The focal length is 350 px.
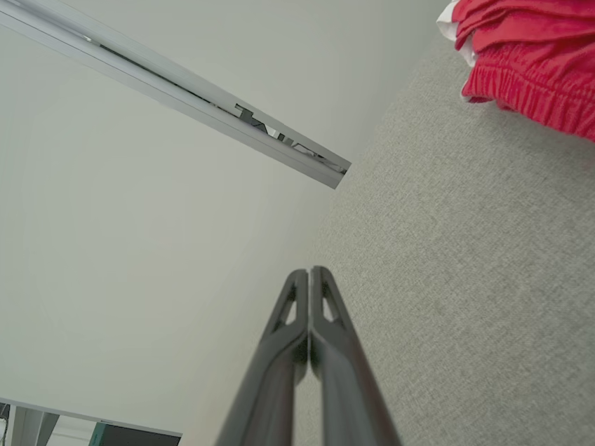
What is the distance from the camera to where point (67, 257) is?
0.753 metres

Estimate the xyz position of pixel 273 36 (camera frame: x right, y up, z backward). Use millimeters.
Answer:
(-42, 320, -617)

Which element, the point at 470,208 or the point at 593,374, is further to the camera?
the point at 470,208

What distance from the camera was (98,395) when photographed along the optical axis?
36.24 inches

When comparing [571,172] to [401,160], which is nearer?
[571,172]

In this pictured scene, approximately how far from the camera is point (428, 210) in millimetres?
227

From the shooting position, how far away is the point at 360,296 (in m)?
0.248

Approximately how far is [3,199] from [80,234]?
0.496 ft

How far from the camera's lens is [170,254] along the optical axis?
77.3 cm

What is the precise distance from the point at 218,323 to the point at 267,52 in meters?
0.619

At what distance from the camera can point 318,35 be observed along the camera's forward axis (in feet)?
2.043

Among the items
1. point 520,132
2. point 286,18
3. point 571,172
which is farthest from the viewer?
point 286,18

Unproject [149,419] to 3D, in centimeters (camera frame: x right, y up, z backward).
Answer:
(-43.5, -57.5, -97.9)

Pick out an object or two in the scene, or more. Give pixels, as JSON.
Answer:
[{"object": "gathered elastic band", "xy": [565, 104]}]

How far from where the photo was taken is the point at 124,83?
2.068ft

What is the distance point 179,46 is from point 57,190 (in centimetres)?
36.7

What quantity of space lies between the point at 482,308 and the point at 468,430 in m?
0.055

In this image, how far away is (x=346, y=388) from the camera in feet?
0.204
